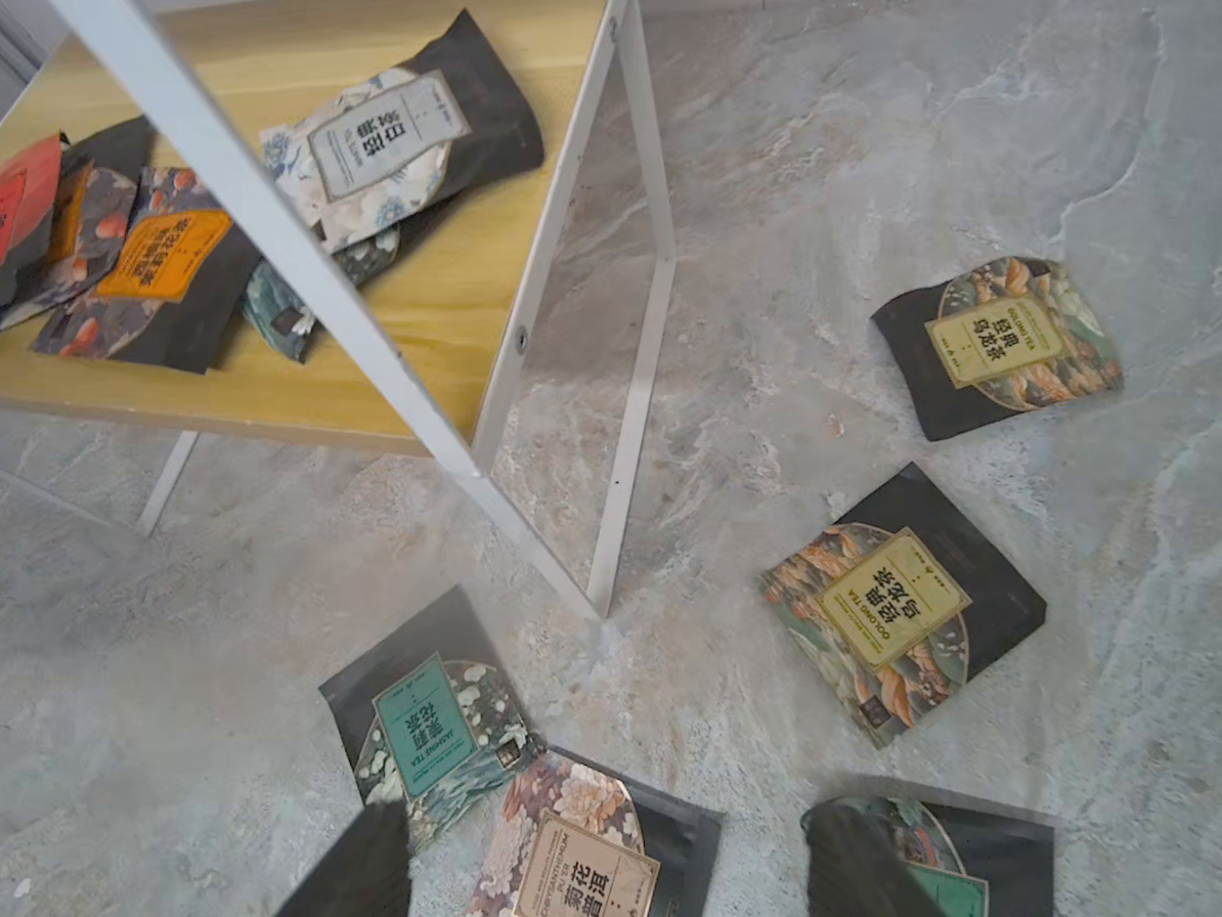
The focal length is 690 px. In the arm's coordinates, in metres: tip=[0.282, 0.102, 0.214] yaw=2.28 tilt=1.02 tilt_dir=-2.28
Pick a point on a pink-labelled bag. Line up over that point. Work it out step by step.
Pink-labelled bag: pixel (590, 885)
Where the gripper would land: (739, 866)
Offset right in the picture ≈ -0.058 m
Offset up in the picture ≈ -0.007 m
Picture right, in the arm's axes = (cos(yaw), sin(yaw)) = (cos(2.28), sin(2.28)) = (-0.651, 0.759)
Picture up, in the arm's axes = (-sin(yaw), cos(yaw)) = (-0.759, -0.651)
Move = offset right · picture right + offset up · picture up = -0.058 · (-0.651, 0.759) + (-0.007) · (-0.759, -0.651) = (0.043, -0.039) m
Goal = tip + move = (0.282, 0.102) + (0.043, -0.039) = (0.325, 0.063) m
Distance to move = √(0.043² + (-0.039)²) = 0.058 m
Lined up before the move (within 0.02 m)? 0.058 ≥ 0.02, so no
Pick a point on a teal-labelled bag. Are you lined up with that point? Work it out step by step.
Teal-labelled bag: pixel (428, 736)
Where the gripper would land: (739, 866)
Offset right in the picture ≈ -0.135 m
Offset up in the picture ≈ 0.047 m
Picture right, in the arm's axes = (cos(yaw), sin(yaw)) = (cos(2.28), sin(2.28)) = (-0.651, 0.759)
Picture up, in the arm's axes = (-sin(yaw), cos(yaw)) = (-0.759, -0.651)
Move = offset right · picture right + offset up · picture up = -0.135 · (-0.651, 0.759) + 0.047 · (-0.759, -0.651) = (0.052, -0.133) m
Goal = tip + move = (0.282, 0.102) + (0.052, -0.133) = (0.334, -0.031) m
Distance to move = √(0.052² + (-0.133)²) = 0.143 m
Lined up (within 0.02 m)? 0.143 ≥ 0.02, so no
